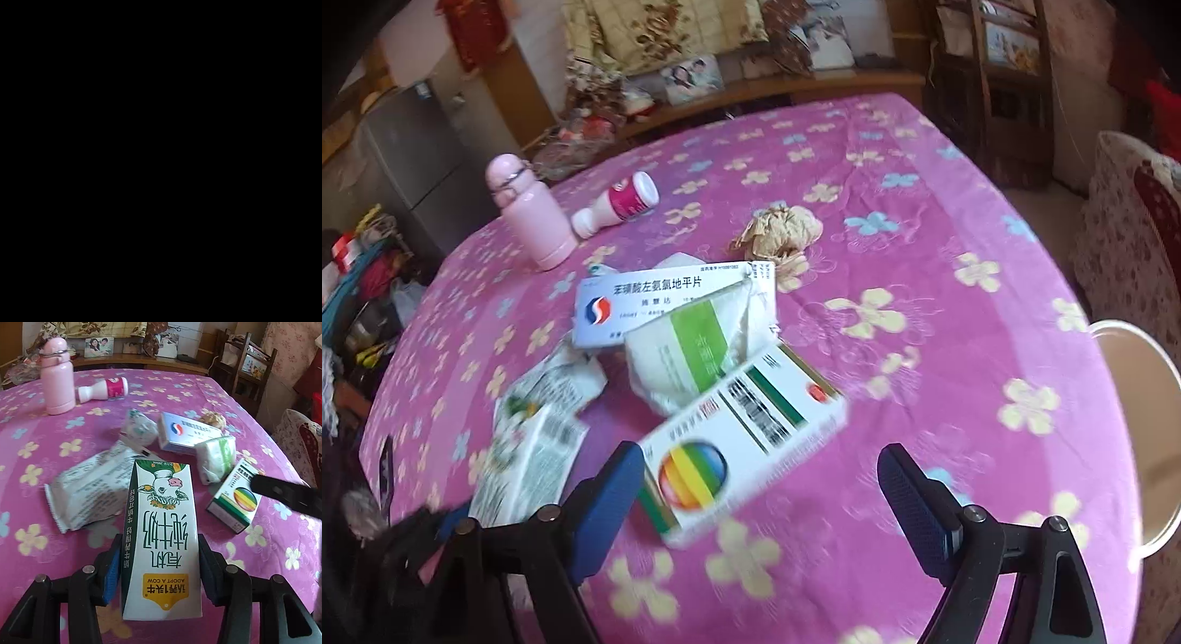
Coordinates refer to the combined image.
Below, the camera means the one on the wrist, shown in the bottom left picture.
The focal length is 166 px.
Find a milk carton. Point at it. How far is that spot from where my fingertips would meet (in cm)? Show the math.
Where the fingertips would meet: pixel (157, 538), depth ≈ 13.1 cm
Milk carton: pixel (161, 539), depth ≈ 10.0 cm
Ahead = object depth − fingertip depth = 10.0 − 13.1 = -3.1 cm
Right of the fingertips ≈ 0.2 cm
Down from the fingertips ≈ -0.8 cm
Straight-line distance = √(ahead² + right² + down²) = √((-3.1)² + 0.2² + (-0.8)²) = 3.2 cm
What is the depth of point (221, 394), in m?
0.492
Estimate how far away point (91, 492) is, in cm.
15.1
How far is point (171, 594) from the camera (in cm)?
8.2
